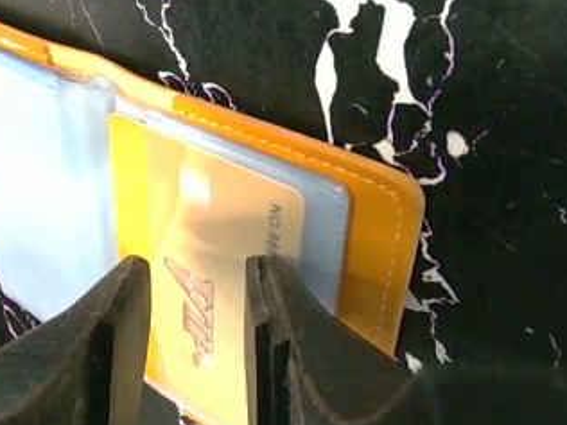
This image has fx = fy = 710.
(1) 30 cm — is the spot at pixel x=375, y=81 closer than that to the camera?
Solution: Yes.
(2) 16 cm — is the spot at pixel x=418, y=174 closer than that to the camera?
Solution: Yes.
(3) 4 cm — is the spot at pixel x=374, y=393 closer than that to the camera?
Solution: No.
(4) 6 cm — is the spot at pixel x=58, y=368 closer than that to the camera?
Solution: No.
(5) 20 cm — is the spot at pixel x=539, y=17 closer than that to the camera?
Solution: Yes.
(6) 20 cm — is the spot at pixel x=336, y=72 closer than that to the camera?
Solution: Yes.
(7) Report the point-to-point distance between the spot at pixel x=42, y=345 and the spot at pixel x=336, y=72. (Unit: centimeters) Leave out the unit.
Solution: 7.0
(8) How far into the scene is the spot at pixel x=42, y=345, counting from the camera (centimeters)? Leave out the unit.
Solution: 9.1
